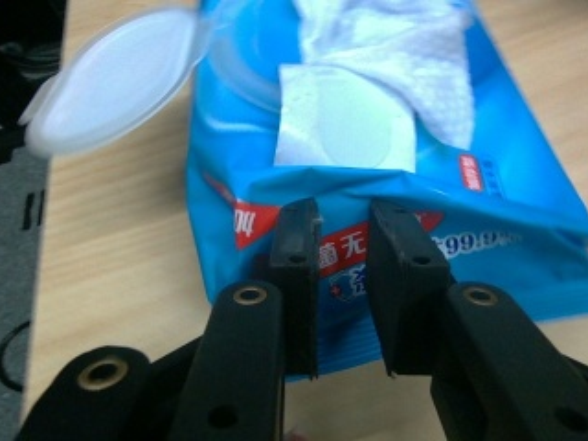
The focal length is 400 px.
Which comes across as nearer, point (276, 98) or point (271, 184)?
point (271, 184)

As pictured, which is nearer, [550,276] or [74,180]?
[550,276]

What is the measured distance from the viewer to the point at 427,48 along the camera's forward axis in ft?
0.544

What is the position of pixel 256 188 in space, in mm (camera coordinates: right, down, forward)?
(-11, -9, 116)

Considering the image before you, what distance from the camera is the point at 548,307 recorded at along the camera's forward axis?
0.117 metres

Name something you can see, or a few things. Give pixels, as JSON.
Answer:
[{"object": "wipe", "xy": [394, 65]}]

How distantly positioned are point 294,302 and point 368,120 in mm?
86

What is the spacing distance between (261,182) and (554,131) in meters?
0.153

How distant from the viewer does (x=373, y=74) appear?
15.6cm

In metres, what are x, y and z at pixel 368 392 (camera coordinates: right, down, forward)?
(0.026, 0.061, 0.139)

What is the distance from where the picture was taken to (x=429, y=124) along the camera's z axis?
143 millimetres

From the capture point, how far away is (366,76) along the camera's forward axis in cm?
15.7

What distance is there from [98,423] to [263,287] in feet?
0.109

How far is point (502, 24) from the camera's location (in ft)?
0.762

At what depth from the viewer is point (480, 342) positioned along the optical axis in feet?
0.190

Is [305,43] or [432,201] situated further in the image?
[305,43]

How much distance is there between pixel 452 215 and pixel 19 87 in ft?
4.729

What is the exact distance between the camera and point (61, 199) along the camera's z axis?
0.705ft
